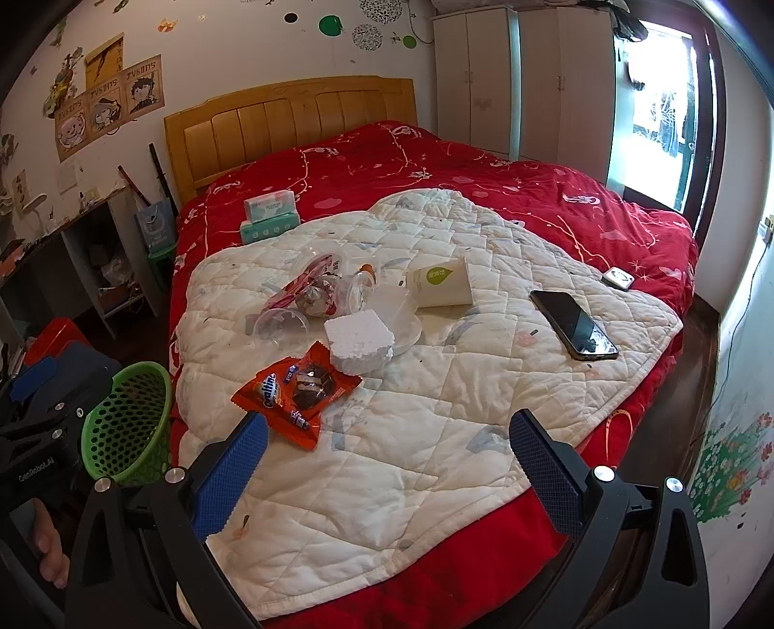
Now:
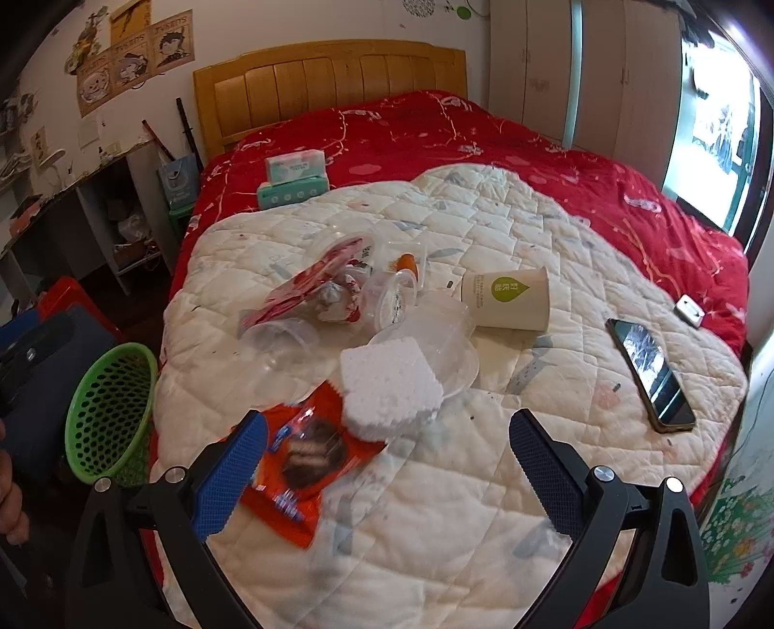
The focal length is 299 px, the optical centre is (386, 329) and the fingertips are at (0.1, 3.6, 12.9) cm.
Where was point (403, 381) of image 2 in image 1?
[367, 334]
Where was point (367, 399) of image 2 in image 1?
[345, 345]
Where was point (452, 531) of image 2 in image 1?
[413, 429]
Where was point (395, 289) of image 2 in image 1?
[359, 287]
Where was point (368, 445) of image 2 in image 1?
[349, 379]
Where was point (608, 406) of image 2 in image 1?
[527, 345]
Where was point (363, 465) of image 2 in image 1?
[347, 394]
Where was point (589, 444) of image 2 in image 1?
[514, 371]
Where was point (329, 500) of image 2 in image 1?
[326, 418]
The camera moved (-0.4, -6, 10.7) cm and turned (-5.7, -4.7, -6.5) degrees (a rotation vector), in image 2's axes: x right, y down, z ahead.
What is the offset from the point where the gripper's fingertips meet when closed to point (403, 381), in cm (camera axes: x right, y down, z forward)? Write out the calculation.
Match in image 1: (367, 334)
Lens distortion: small
Without the rotation = (367, 334) rotated by (5.7, 4.7, 6.5) degrees = (393, 303)
Parallax in y = 303 - 381 = -78 px
Pixels from centre = 303 - 329 = -26 px
Depth = (focal length * move down - pixels from centre * move ahead) / parallax = (299 * (-6) - (-26) * 10.7) / (-78) = (-1794 - (-278.2)) / (-78) = -1515.8 / (-78) = 19.4 cm
Right of the camera ≈ 1.2 cm
Down from the camera ≈ 3.5 cm
Offset = (right, down, depth) - fingertips = (1.2, 3.5, 19.4) - (0.1, 3.6, 12.9) = (1.1, -0.1, 6.5) cm
Between the fingers? no
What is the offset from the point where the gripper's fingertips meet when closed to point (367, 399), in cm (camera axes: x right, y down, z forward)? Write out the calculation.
Match in image 1: (345, 345)
Lens distortion: small
Without the rotation = (345, 345) rotated by (5.7, 4.7, 6.5) degrees = (370, 312)
Parallax in y = 312 - 399 = -87 px
Pixels from centre = 312 - 329 = -17 px
Depth = (focal length * move down - pixels from centre * move ahead) / parallax = (299 * (-6) - (-17) * 10.7) / (-87) = (-1794 - (-181.9)) / (-87) = -1612.1 / (-87) = 18.5 cm
Right of the camera ≈ -1.2 cm
Down from the camera ≈ 4.5 cm
Offset = (right, down, depth) - fingertips = (-1.2, 4.5, 18.5) - (0.1, 3.6, 12.9) = (-1.3, 0.9, 5.6) cm
Between the fingers? no
